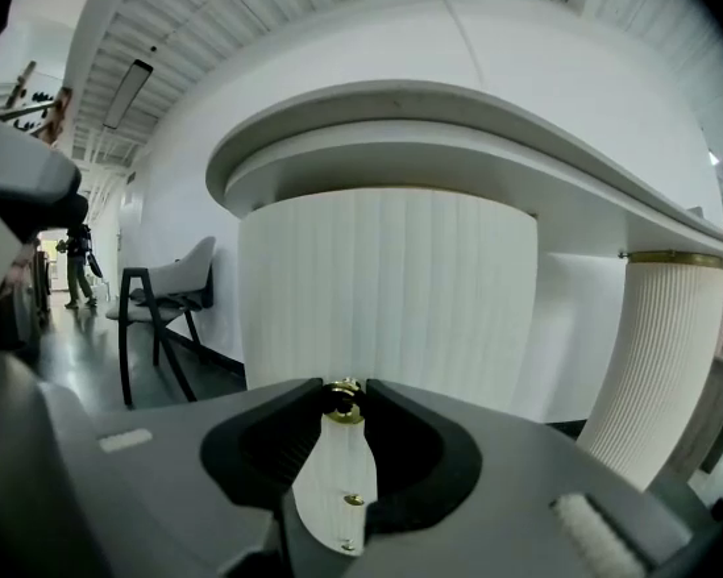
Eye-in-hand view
Between the surface at x=183, y=342 and the desk at x=387, y=291, the object deeper in the scene is the surface at x=183, y=342.
The surface at x=465, y=329 appears at a camera distance of 11.0 cm.
Measured from the camera, the surface at x=273, y=170 is 12.0 cm away.
